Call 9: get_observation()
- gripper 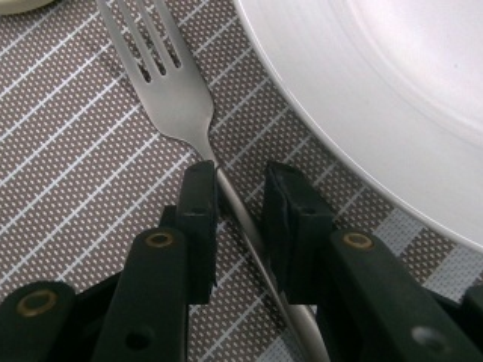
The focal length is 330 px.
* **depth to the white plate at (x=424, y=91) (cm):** 12
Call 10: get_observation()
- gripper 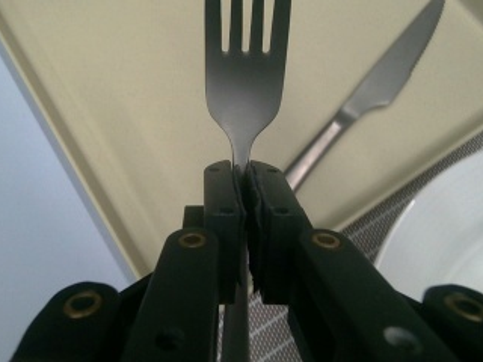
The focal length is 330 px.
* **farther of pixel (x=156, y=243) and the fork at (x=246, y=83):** pixel (x=156, y=243)
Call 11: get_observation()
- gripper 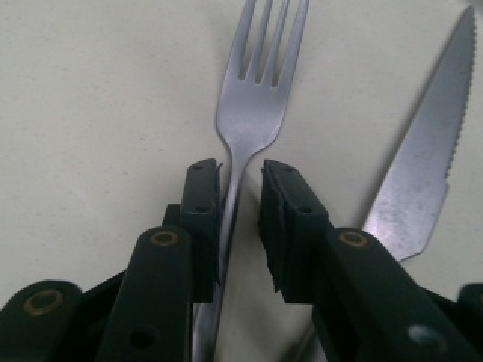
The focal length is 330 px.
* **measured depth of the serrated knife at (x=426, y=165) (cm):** 12
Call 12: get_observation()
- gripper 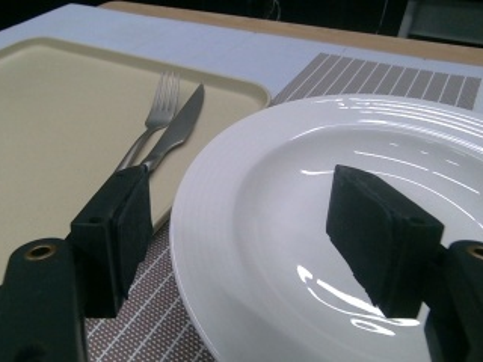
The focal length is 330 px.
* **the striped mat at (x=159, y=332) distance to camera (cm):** 16
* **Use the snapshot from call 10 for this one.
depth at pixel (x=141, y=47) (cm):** 20
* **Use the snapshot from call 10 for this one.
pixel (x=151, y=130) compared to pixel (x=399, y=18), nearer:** pixel (x=151, y=130)
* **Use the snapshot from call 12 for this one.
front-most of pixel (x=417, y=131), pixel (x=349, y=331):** pixel (x=349, y=331)
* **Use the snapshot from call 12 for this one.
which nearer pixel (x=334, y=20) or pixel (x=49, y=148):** pixel (x=49, y=148)
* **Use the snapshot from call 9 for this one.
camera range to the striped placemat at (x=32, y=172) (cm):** 11
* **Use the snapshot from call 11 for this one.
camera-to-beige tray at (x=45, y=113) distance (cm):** 11
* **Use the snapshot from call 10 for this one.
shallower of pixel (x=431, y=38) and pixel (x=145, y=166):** pixel (x=145, y=166)
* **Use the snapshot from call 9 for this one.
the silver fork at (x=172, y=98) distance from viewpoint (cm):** 12
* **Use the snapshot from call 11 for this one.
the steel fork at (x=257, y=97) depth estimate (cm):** 11
